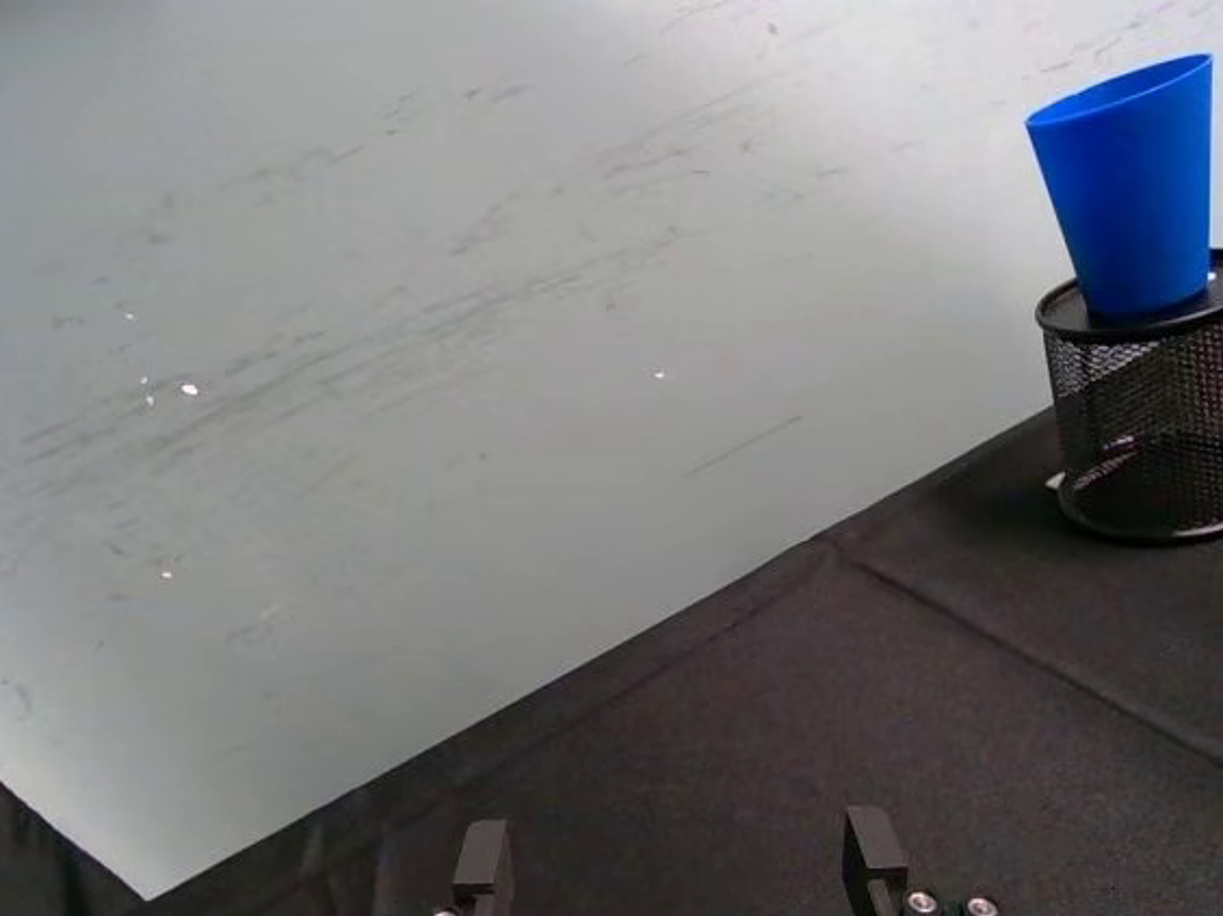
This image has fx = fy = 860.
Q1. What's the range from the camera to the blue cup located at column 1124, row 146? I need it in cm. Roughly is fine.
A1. 30 centimetres

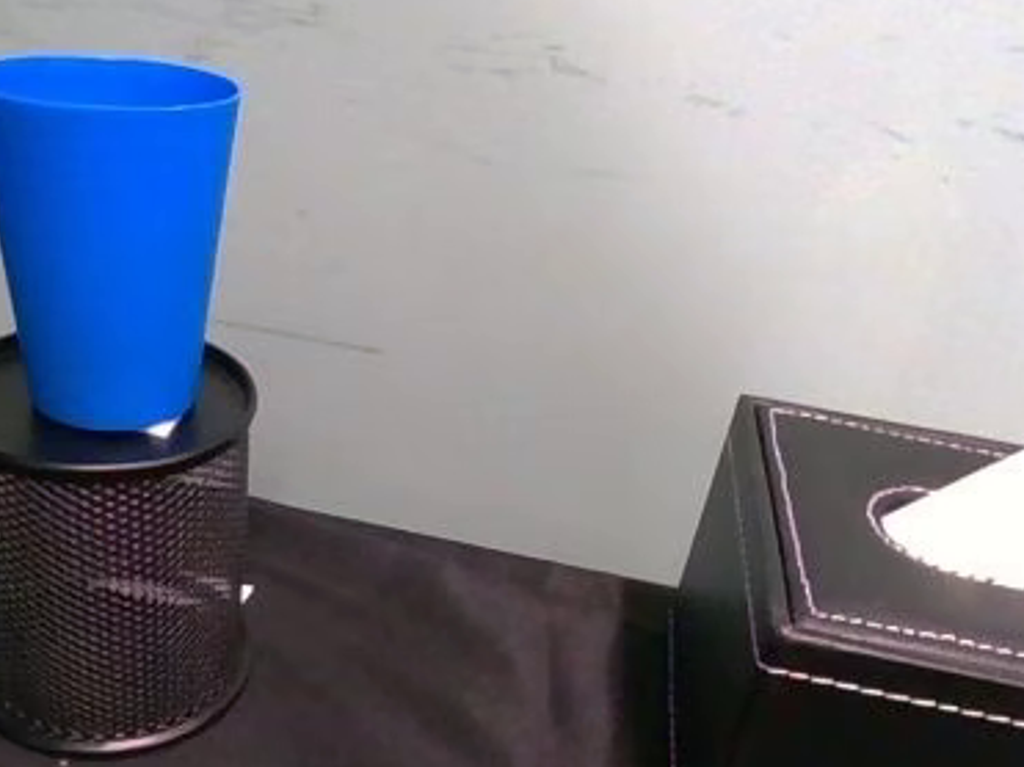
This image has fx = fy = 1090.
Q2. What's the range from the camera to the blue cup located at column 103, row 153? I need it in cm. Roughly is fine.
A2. 23 centimetres

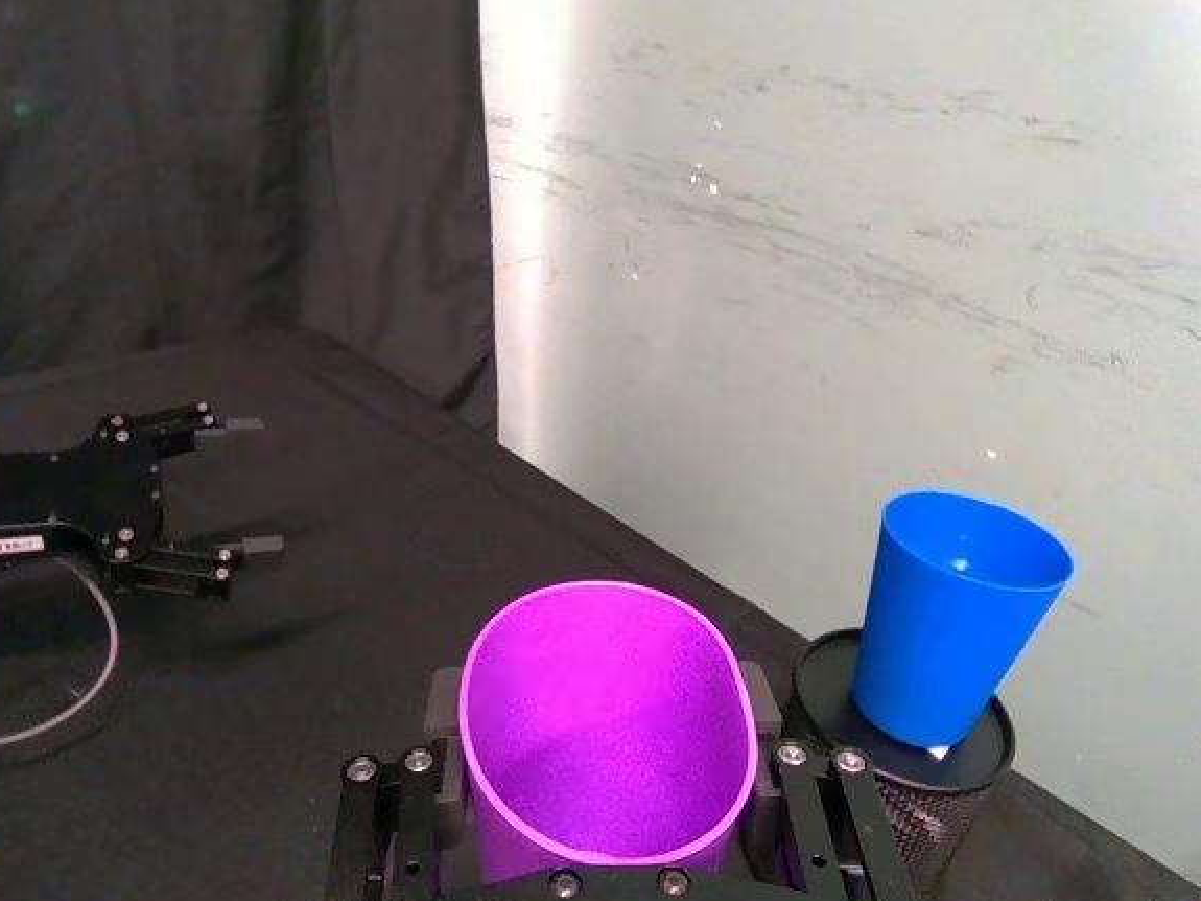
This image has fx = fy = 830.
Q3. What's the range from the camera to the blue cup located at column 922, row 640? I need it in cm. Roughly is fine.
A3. 29 centimetres

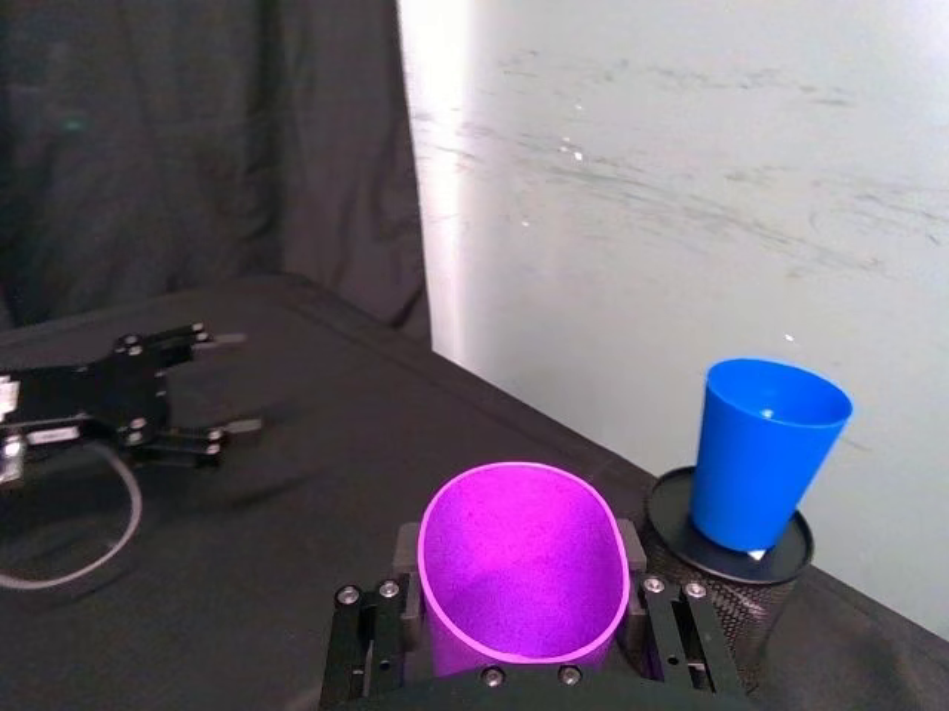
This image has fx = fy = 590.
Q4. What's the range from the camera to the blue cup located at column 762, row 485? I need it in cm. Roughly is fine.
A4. 26 centimetres

